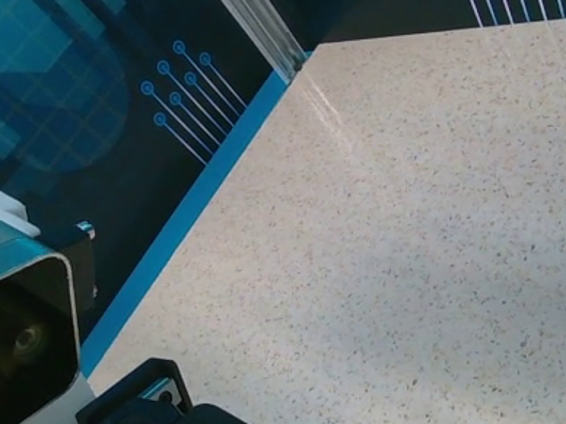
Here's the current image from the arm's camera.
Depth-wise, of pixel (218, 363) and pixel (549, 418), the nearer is pixel (549, 418).
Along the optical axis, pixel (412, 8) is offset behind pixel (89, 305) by 544 mm.
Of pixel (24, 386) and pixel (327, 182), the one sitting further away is pixel (327, 182).
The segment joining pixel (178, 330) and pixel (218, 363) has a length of 89 mm.
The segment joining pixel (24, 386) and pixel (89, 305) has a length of 29 mm.
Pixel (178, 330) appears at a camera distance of 635 mm.
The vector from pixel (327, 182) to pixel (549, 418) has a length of 353 mm.
